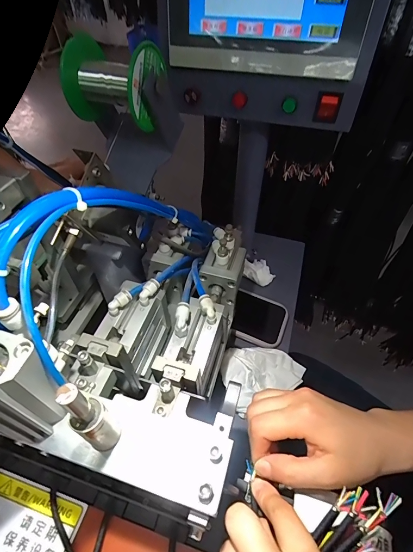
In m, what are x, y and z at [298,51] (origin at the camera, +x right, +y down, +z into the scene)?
(0.094, -0.231, 0.324)

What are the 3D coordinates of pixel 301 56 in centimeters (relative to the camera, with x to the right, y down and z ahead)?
(9.9, -22.9, 32.9)

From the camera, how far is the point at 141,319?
31.6 centimetres

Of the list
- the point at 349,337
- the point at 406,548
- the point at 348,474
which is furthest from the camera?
the point at 349,337

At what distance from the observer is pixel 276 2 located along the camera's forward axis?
34.0cm

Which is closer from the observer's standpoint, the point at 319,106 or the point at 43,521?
the point at 43,521

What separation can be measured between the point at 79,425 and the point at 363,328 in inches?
35.75

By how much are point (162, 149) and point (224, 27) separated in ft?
0.456

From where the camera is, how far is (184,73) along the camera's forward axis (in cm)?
36.7

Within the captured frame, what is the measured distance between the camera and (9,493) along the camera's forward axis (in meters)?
0.247

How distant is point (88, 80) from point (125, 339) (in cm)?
24.1

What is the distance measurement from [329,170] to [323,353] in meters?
0.649

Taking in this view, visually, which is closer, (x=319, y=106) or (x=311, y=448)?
(x=311, y=448)

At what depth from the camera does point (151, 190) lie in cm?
48.1

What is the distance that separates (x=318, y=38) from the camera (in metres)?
0.308

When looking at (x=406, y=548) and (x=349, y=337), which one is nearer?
(x=406, y=548)

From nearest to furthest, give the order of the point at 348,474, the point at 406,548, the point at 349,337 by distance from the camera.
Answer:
the point at 348,474 → the point at 406,548 → the point at 349,337

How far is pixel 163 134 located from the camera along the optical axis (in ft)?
1.073

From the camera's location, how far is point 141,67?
26.5cm

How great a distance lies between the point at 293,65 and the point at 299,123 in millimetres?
59

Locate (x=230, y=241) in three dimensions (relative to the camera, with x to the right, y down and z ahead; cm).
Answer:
(2.8, -4.1, 37.0)

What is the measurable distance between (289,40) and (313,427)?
358 millimetres

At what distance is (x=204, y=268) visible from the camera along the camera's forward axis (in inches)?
14.32
